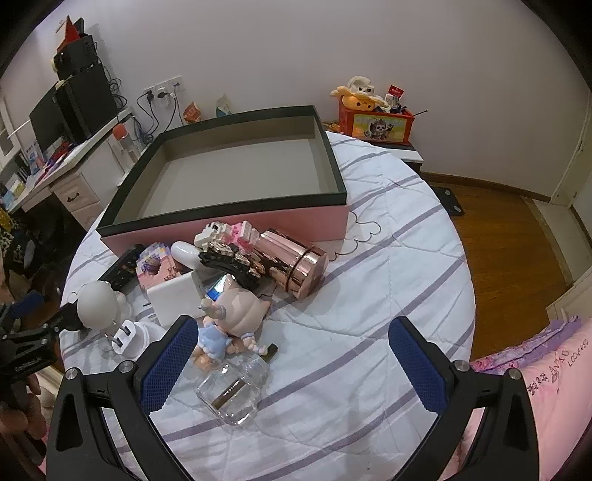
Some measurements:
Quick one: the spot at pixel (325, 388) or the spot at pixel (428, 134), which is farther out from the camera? the spot at pixel (428, 134)
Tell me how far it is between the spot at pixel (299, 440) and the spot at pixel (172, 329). 12.5 cm
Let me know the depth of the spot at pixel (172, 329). 8.6 cm
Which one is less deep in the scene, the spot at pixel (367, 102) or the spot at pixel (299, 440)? the spot at pixel (299, 440)
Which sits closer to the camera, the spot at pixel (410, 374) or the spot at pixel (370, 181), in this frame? the spot at pixel (410, 374)
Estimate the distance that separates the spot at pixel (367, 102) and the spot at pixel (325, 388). 96.7 cm
